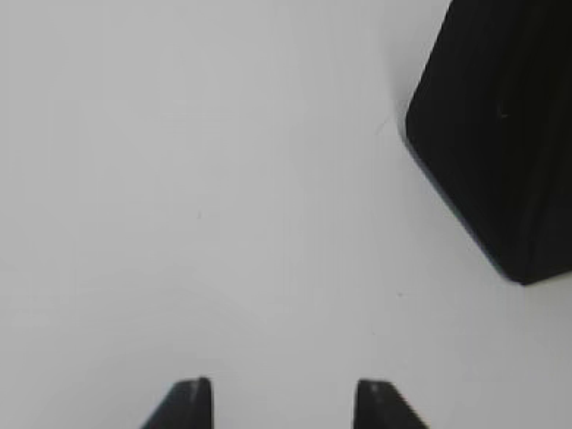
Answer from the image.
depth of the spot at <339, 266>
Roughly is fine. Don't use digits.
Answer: forty-four centimetres
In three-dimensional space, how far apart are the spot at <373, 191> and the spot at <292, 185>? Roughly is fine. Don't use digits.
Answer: five centimetres
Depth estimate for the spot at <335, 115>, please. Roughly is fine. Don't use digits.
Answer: fifty-four centimetres
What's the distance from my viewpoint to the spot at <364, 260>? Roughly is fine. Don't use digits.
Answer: forty-five centimetres
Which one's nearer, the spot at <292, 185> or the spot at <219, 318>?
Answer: the spot at <219, 318>
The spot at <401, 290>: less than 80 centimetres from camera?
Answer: yes
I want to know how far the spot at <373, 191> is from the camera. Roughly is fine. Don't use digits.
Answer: forty-nine centimetres
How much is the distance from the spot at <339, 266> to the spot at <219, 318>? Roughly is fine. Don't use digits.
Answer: eight centimetres
